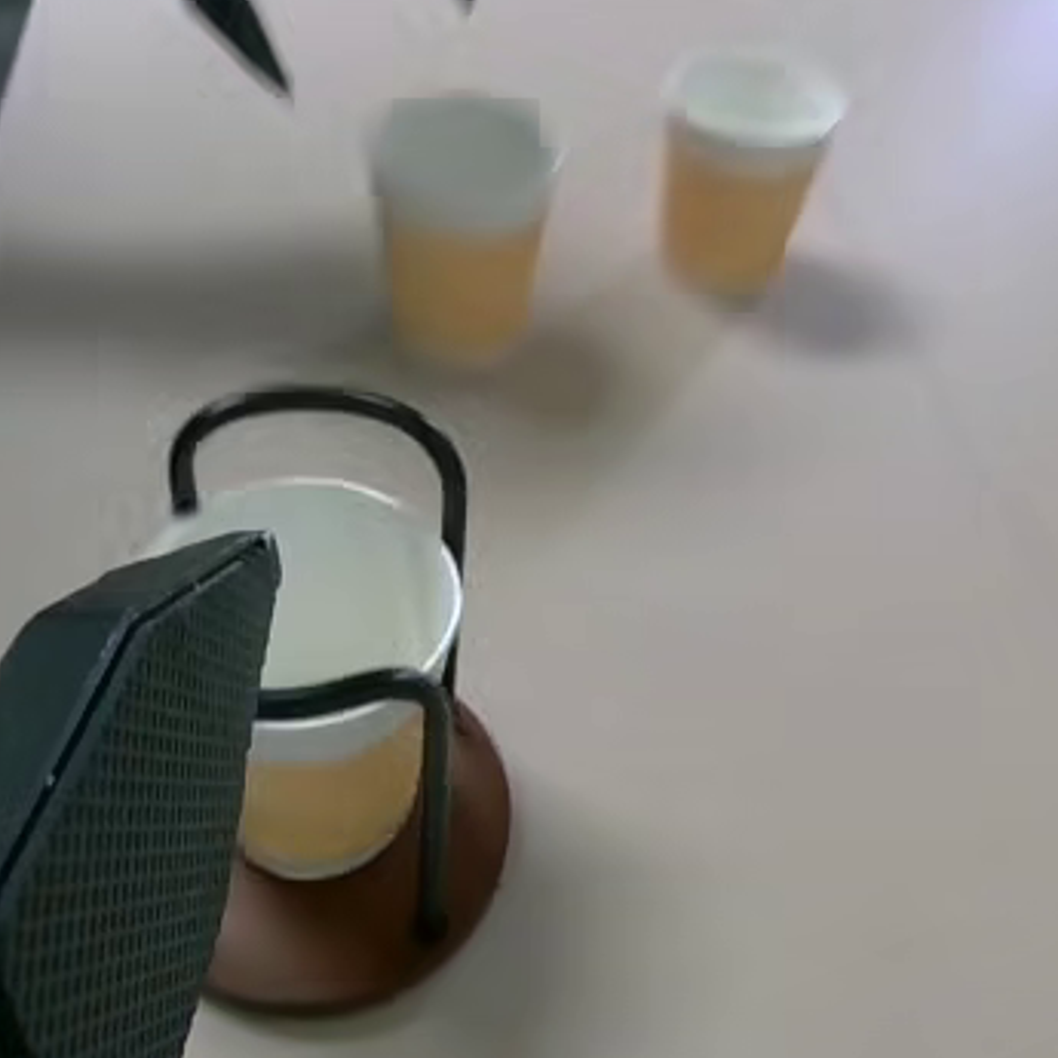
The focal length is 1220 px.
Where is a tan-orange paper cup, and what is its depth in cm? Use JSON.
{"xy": [749, 127], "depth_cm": 46.9}
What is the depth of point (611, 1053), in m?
0.291
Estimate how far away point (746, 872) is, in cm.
32.6
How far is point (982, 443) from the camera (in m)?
0.461
